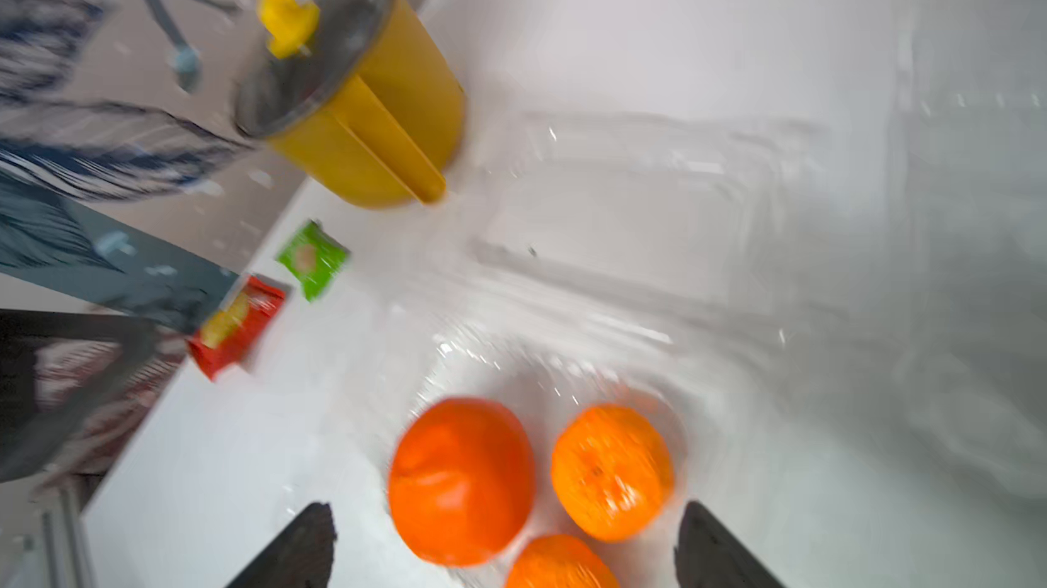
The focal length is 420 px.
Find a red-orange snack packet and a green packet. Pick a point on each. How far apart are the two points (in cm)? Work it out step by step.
Red-orange snack packet: at (231, 330), depth ≈ 40.3 cm
Green packet: at (315, 257), depth ≈ 41.1 cm
Gap in the image plane ≈ 10.0 cm
Depth gap = 41.1 - 40.3 = 0.8 cm
Distance = √(gap in the image plane² + depth gap²) = √(10.0² + 0.8²) = 10.0 cm
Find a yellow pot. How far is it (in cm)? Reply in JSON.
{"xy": [349, 94], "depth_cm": 28.3}
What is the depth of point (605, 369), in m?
0.258
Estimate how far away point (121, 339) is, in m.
0.173
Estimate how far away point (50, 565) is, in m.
0.440
